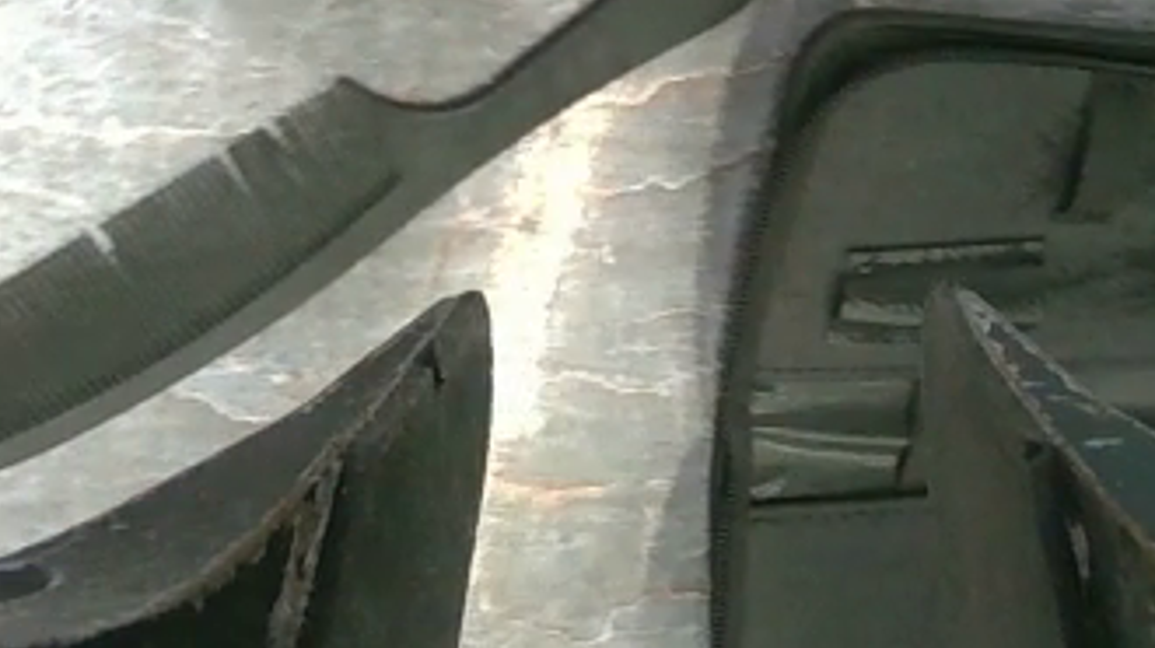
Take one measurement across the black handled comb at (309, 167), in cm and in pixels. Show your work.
Real size ≈ 3.4 cm
Opposite edges: (280, 117), (362, 255)
Apparent size = sqrt((362 - 280)^2 + (255 - 117)^2) = 161 px
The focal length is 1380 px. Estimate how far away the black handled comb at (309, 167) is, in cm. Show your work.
Depth = focal length * real size / apparent size = 1380 * 3.4 / 161 = 29.1 cm
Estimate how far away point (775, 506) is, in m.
0.34
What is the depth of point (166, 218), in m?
0.27
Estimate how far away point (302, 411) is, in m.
0.11
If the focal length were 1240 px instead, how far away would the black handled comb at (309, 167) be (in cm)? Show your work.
Depth = focal length * real size / apparent size = 1240 * 3.4 / 161 = 26.2 cm
